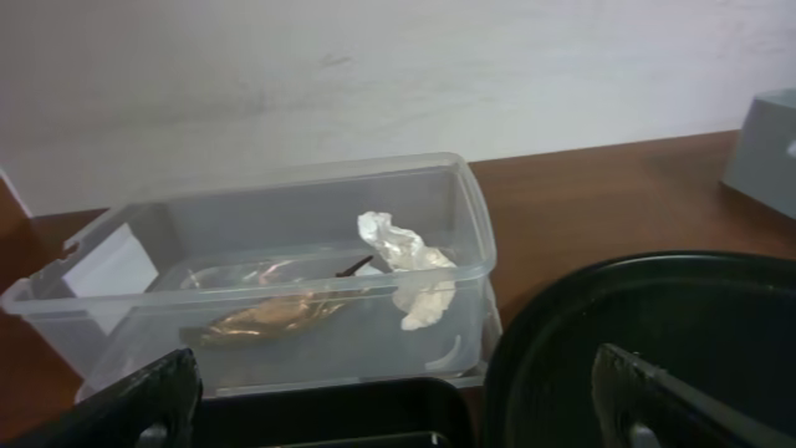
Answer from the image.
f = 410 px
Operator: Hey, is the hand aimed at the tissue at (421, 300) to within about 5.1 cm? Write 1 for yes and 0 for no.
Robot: 0
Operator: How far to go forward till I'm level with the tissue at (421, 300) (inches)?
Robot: ~5.1 in
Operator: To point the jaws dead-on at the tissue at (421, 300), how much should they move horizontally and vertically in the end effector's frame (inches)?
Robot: right: 0.5 in / down: 3.0 in
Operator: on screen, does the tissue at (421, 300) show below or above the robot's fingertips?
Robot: above
